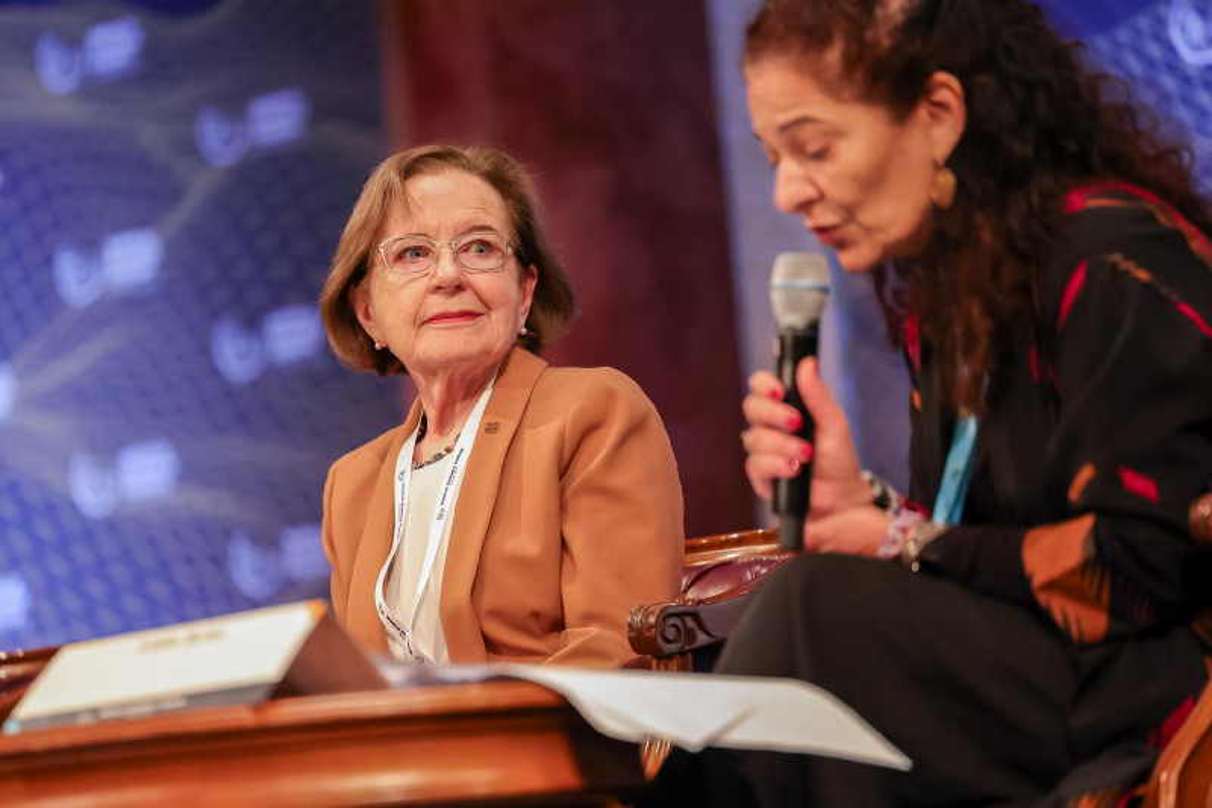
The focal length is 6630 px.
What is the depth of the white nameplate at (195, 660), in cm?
584.3
